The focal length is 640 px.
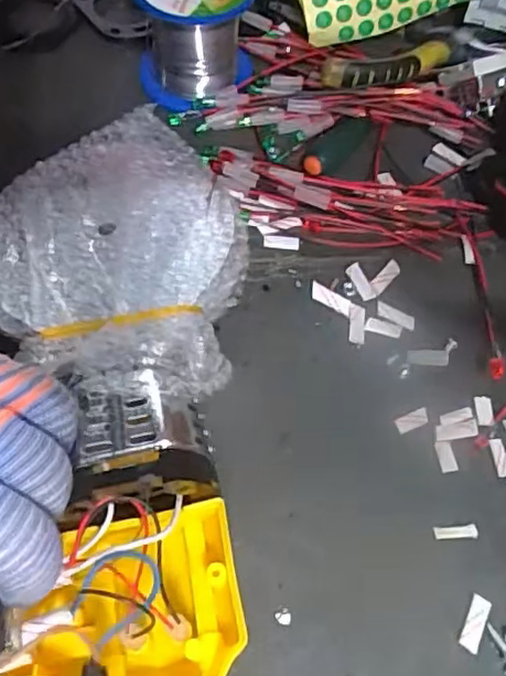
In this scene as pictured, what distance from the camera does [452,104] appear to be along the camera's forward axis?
37.0 cm

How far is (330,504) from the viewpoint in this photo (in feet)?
0.881

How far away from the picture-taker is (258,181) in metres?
0.336

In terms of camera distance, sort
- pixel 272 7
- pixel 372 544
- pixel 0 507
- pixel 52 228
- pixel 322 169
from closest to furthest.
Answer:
1. pixel 0 507
2. pixel 372 544
3. pixel 52 228
4. pixel 322 169
5. pixel 272 7

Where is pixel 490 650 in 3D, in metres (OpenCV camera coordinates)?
(0.090, 0.118, 0.247)

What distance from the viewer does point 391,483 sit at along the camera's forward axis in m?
0.273

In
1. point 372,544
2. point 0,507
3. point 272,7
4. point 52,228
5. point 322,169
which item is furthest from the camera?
point 272,7

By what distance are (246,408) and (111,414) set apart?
7.4 cm

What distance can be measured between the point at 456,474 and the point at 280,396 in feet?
0.270

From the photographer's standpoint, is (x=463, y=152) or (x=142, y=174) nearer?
(x=142, y=174)

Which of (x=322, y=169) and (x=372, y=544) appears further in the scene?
(x=322, y=169)

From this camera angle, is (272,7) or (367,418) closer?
(367,418)

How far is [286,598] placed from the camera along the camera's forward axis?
251 millimetres

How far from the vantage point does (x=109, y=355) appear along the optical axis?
0.785 feet

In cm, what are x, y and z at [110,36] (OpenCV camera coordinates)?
(-8.7, -18.3, 38.3)

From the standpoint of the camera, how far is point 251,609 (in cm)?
24.7

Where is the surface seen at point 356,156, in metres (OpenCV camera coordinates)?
(0.058, -0.101, 0.353)

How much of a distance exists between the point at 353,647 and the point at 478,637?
4.8cm

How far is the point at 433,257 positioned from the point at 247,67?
15.9 cm

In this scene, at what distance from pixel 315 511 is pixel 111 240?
150 mm

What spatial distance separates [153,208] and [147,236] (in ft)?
0.055

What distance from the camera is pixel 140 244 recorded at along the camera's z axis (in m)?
0.290

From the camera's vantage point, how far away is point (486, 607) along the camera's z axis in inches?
9.92
